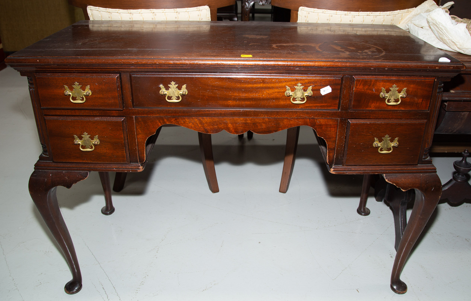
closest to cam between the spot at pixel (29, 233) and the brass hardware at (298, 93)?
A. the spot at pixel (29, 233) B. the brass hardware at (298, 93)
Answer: B.
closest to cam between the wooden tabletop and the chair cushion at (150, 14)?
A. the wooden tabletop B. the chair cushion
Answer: A.
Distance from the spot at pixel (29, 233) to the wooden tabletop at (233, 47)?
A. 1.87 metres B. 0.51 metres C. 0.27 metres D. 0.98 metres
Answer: D.
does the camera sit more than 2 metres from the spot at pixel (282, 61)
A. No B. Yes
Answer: A.
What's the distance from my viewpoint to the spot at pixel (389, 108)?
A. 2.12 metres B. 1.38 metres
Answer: B.
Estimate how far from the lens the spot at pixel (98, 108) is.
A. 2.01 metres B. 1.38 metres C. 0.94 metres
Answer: B.
